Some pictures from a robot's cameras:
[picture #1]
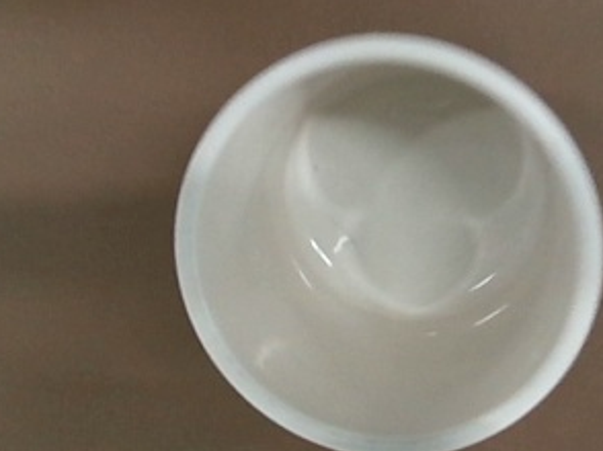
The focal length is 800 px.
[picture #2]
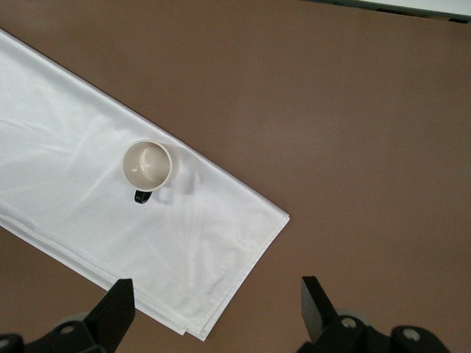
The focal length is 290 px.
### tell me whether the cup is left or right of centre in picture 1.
Right

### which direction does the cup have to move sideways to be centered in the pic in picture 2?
Right

